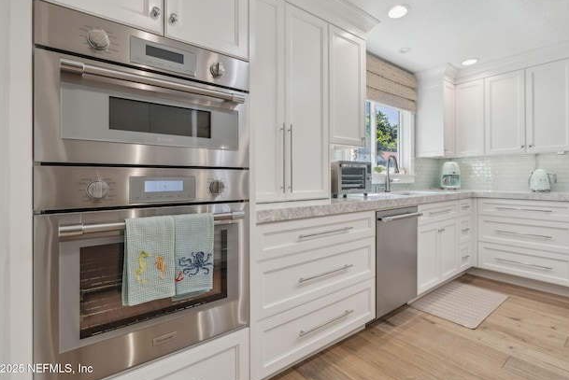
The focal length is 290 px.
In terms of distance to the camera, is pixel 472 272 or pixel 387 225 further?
pixel 472 272

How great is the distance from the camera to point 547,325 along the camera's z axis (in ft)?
7.13

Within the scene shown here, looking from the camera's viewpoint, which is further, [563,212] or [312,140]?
[563,212]

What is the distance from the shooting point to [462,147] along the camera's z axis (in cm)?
367

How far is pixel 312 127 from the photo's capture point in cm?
200

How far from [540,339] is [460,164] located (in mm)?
2488

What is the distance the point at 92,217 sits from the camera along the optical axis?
93 cm

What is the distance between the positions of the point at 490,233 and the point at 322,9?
2.85m

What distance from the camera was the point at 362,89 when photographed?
2.35 meters

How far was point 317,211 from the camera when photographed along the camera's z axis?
164 centimetres

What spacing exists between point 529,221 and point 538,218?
0.09 m

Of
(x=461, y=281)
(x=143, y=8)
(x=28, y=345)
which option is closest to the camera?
(x=28, y=345)

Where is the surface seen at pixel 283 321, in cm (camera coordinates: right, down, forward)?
(0, 69, 153)

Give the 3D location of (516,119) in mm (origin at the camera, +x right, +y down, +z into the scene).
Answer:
(2617, -802, 3233)

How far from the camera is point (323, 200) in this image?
205cm

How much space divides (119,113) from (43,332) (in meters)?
0.71

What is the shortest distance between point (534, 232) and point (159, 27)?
356cm

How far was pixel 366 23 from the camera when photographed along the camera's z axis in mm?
2336

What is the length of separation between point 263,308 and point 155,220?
2.36 feet

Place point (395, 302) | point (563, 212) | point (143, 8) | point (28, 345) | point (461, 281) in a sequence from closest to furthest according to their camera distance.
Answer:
point (28, 345)
point (143, 8)
point (395, 302)
point (563, 212)
point (461, 281)

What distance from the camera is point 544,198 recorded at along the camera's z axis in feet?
8.98

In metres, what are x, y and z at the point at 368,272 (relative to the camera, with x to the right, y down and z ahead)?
(0.58, 0.57, 2.00)
